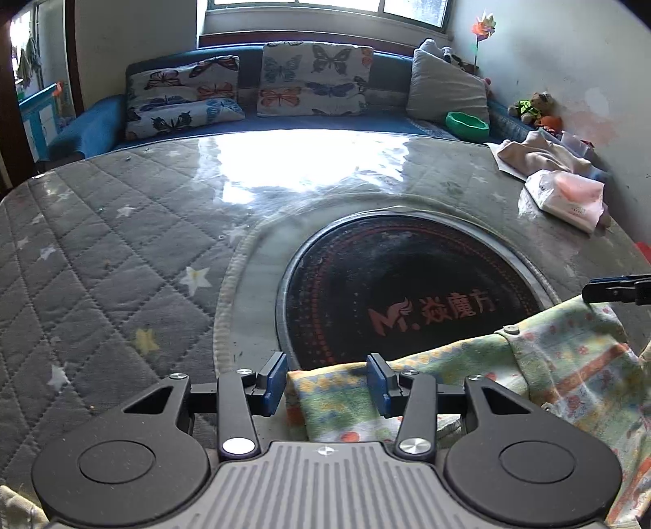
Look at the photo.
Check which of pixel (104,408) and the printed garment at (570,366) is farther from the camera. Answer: The printed garment at (570,366)
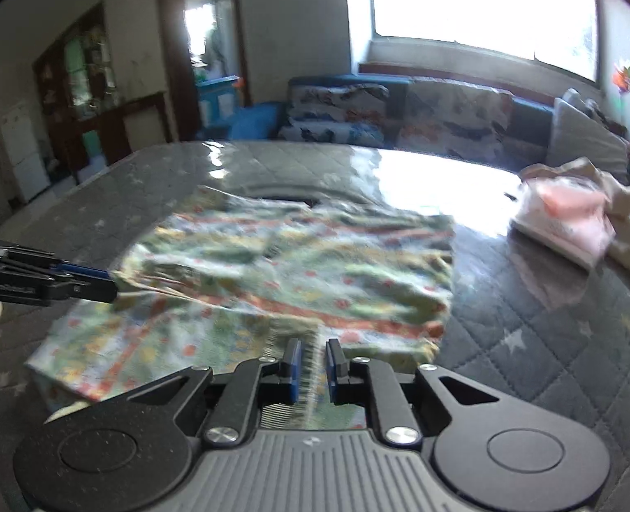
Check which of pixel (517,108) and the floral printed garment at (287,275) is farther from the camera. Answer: Pixel (517,108)
